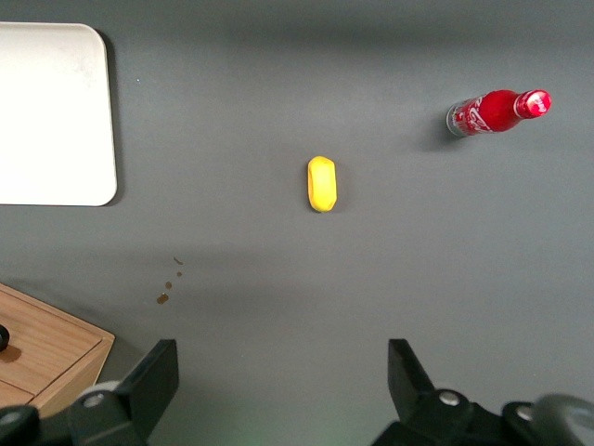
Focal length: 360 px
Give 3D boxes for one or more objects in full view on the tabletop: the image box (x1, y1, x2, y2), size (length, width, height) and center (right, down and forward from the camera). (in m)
- red bottle: [446, 90, 551, 137]; [0.046, 0.043, 0.182]; [0.235, -0.138, 0.451] m

